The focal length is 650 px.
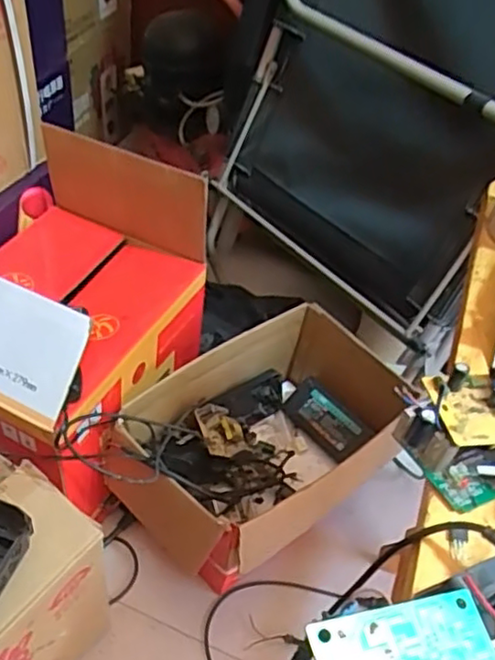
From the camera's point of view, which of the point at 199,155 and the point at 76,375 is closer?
the point at 76,375

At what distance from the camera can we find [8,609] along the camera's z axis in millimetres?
563

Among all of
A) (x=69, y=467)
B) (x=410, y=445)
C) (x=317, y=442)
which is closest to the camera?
(x=410, y=445)

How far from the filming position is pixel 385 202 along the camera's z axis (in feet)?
3.399

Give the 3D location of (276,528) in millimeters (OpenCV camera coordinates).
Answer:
(38, 258, 813)

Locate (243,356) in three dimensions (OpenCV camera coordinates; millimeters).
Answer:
(-9, 48, 1031)

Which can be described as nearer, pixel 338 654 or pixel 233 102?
pixel 338 654

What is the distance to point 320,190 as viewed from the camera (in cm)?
110.6

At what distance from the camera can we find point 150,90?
1454mm

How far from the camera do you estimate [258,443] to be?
105.6cm

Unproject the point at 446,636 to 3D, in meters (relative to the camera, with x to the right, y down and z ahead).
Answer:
(0.091, 0.140, 0.286)

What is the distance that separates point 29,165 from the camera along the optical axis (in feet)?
3.366

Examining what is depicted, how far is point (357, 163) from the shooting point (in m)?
1.049

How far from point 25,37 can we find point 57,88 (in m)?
0.348

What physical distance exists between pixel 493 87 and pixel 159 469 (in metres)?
0.627

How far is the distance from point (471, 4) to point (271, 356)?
51.7 centimetres

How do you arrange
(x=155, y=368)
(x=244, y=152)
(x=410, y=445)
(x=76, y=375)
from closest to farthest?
(x=410, y=445) < (x=76, y=375) < (x=155, y=368) < (x=244, y=152)

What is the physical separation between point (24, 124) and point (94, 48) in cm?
57.4

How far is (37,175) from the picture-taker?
3.377 feet

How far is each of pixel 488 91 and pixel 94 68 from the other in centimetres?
92.5

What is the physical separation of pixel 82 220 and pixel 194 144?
41.6 centimetres

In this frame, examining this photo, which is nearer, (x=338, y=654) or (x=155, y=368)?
(x=338, y=654)

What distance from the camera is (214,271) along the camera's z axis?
1405 millimetres
